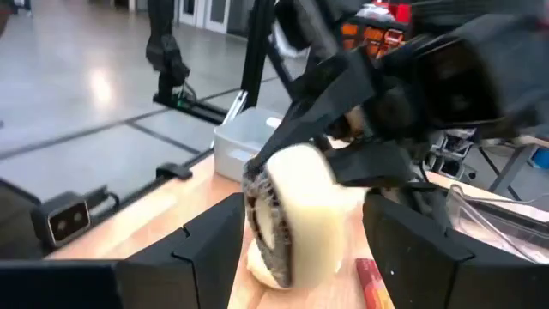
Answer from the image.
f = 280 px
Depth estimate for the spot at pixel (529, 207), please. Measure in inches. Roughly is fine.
24
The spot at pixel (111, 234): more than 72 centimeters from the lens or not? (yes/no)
No
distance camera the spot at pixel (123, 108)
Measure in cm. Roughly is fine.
273
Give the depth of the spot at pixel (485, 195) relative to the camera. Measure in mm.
639
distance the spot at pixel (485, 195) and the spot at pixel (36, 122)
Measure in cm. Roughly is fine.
286
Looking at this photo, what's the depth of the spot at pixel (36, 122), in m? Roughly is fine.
2.17
